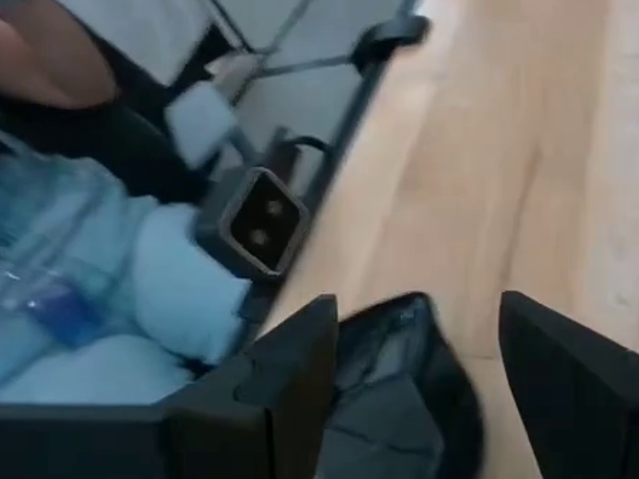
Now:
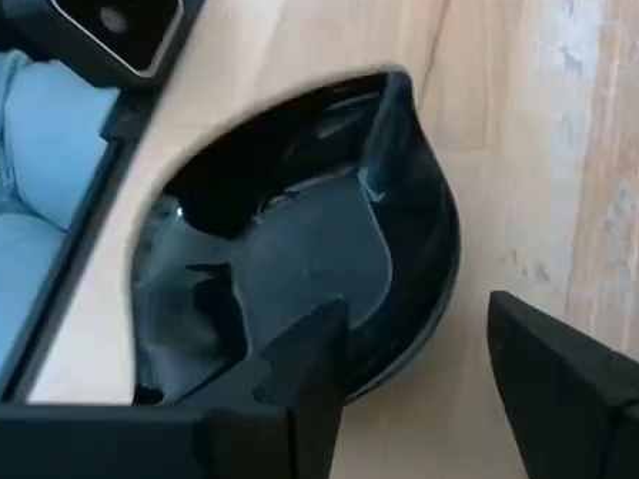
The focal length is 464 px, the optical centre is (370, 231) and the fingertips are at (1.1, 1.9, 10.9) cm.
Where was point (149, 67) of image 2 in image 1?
[277, 267]
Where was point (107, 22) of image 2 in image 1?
[255, 238]
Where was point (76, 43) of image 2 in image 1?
[232, 254]
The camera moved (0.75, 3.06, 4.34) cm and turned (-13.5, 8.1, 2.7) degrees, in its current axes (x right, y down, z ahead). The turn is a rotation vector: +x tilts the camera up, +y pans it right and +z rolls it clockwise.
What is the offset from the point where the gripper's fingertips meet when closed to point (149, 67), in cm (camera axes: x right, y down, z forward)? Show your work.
Same point in image 1: (277, 267)
Lens distortion: small
Corrected for the turn = (277, 267) rotated by (13.5, -8.1, -2.7) degrees = (204, 162)
Disparity in y = 162 - 67 = 95 px
Pixels from centre = 162 - 231 = -69 px
Depth = (focal length * move down - pixels from centre * move ahead) / disparity = (464 * 3.06 - (-69) * 4.34) / 95 = (1419.84 - (-299.46)) / 95 = 1719.3 / 95 = 18.1 cm
Right of the camera = (x - centre x) * depth / focal length = (149 - 370) * 18.1 / 464 = -8.6 cm
Down from the camera = (y - centre y) * depth / focal length = (67 - 231) * 18.1 / 464 = -6.4 cm
Offset = (right, down, depth) - fingertips = (-8.6, -6.4, 18.1) - (1.1, 1.9, 10.9) = (-9.7, -8.3, 7.2) cm
Is that point where the fingertips would close? no
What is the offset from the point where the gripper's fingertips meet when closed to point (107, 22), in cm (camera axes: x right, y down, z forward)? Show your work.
Same point in image 1: (255, 238)
Lens distortion: small
Corrected for the turn = (255, 238) rotated by (13.5, -8.1, -2.7) degrees = (176, 132)
Disparity in y = 132 - 22 = 110 px
Pixels from centre = 132 - 231 = -99 px
Depth = (focal length * move down - pixels from centre * move ahead) / disparity = (464 * 3.06 - (-99) * 4.34) / 110 = (1419.84 - (-429.66)) / 110 = 1849.5 / 110 = 16.8 cm
Right of the camera ≈ -9.6 cm
Down from the camera ≈ -7.7 cm
Offset = (right, down, depth) - fingertips = (-9.6, -7.7, 16.8) - (1.1, 1.9, 10.9) = (-10.7, -9.6, 5.9) cm
Is that point where the fingertips would close? no
